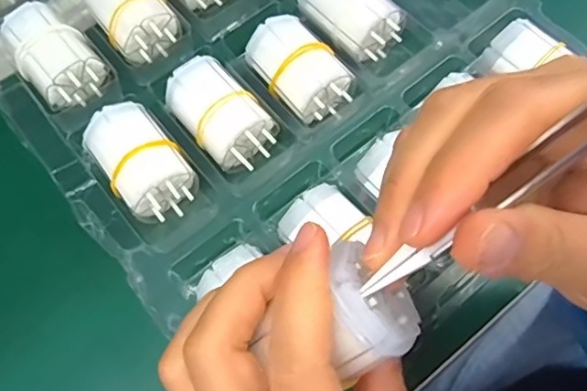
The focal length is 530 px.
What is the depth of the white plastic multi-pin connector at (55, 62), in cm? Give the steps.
Edge pixels: (17, 7), (98, 96)
Real size ≈ 7.1 cm
Size in the image = √((98 - 17)² + (96 - 7)²) = 120 px
Depth = focal length · real size / size in the image = 530 · 7.1 / 120 = 31.4 cm
